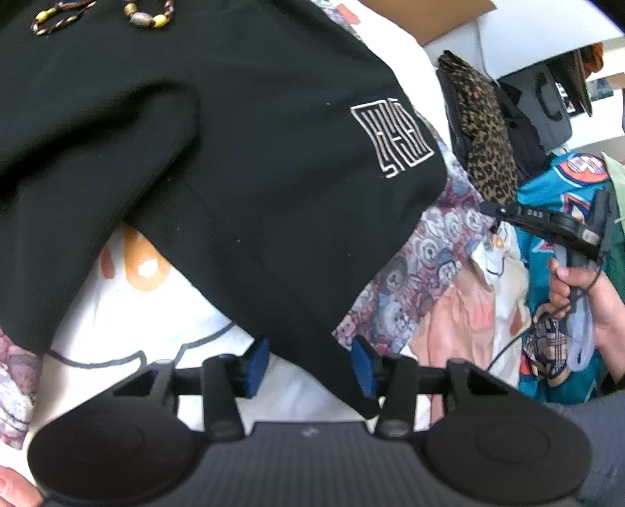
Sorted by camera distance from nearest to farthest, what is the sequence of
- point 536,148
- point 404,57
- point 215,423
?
point 215,423 < point 404,57 < point 536,148

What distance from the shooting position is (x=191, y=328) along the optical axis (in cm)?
14.6

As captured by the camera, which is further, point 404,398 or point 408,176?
point 408,176

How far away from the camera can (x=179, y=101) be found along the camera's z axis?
131 mm

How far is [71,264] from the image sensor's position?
0.316 feet

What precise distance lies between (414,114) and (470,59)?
0.40 m

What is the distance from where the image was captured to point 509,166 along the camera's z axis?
1.400 feet

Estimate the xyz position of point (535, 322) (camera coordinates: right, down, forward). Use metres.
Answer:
(0.457, 0.098, 0.458)

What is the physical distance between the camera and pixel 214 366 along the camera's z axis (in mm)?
91

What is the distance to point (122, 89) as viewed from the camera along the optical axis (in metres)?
0.11

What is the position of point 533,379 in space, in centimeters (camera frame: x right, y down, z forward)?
(46.2, 21.8, 44.4)

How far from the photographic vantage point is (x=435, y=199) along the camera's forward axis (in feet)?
0.89

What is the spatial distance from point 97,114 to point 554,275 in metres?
0.49

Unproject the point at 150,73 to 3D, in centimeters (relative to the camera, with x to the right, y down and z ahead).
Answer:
(-9.1, -11.4, 11.6)

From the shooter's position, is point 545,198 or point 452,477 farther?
point 545,198

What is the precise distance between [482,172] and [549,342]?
35.5 cm

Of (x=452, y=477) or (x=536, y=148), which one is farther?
(x=536, y=148)

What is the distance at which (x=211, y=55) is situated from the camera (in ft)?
0.49

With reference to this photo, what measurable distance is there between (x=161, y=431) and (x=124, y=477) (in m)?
0.02

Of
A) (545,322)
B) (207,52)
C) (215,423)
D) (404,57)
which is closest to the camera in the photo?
(215,423)

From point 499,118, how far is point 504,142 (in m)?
0.05

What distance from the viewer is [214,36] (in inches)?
5.93
